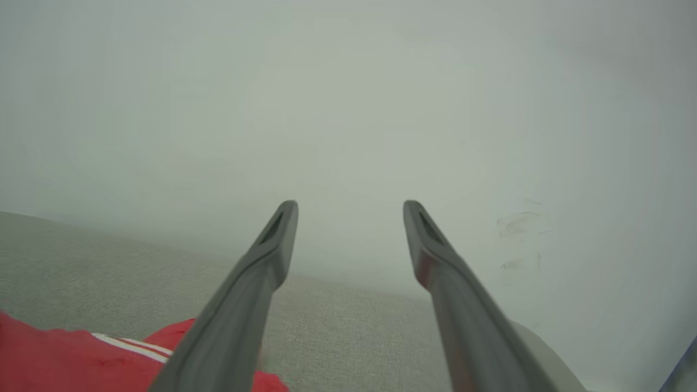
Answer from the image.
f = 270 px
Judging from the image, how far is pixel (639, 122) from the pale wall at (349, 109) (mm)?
~549 mm
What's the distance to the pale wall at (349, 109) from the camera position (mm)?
~515 mm
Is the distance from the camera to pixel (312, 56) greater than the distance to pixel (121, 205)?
No
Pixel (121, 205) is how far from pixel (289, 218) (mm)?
~736 mm
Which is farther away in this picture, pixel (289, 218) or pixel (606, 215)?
Pixel (606, 215)
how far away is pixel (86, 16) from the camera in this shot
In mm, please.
~515 mm
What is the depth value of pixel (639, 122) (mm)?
~467 mm
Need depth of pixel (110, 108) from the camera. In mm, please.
~562 mm
